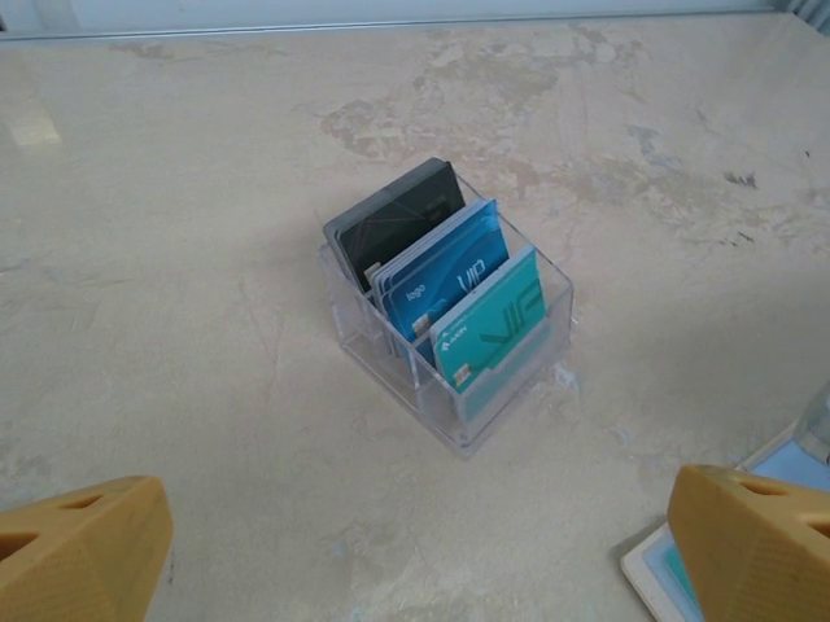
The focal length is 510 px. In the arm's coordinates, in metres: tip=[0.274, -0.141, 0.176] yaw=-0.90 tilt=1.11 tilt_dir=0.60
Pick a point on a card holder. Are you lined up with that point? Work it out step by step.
Card holder: pixel (462, 420)
Going straight down, the gripper lands at: (363, 604)
Offset right in the picture ≈ 0.042 m
Offset up in the picture ≈ 0.077 m
Picture right, in the arm's axes = (cos(yaw), sin(yaw)) = (cos(-0.90), sin(-0.90)) = (0.622, -0.783)
Picture up, in the arm's axes = (-sin(yaw), cos(yaw)) = (0.783, 0.622)
Move = offset right * picture right + offset up * picture up = 0.042 * (0.622, -0.783) + 0.077 * (0.783, 0.622) = (0.086, 0.015) m
Goal = tip + move = (0.274, -0.141) + (0.086, 0.015) = (0.360, -0.126) m
Length of the move = sqrt(0.086^2 + 0.015^2) = 0.087 m
Lined up (within 0.02 m)? 0.087 >= 0.02, so no
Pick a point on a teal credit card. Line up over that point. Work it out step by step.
Teal credit card: pixel (476, 333)
Going straight down, the gripper lands at: (363, 604)
Offset right in the picture ≈ 0.048 m
Offset up in the picture ≈ 0.117 m
Picture right, in the arm's axes = (cos(yaw), sin(yaw)) = (cos(-0.90), sin(-0.90)) = (0.622, -0.783)
Picture up, in the arm's axes = (-sin(yaw), cos(yaw)) = (0.783, 0.622)
Move = offset right * picture right + offset up * picture up = 0.048 * (0.622, -0.783) + 0.117 * (0.783, 0.622) = (0.121, 0.035) m
Goal = tip + move = (0.274, -0.141) + (0.121, 0.035) = (0.395, -0.106) m
Length of the move = sqrt(0.121^2 + 0.035^2) = 0.126 m
Lined up before moving (within 0.02 m)? 0.126 >= 0.02, so no
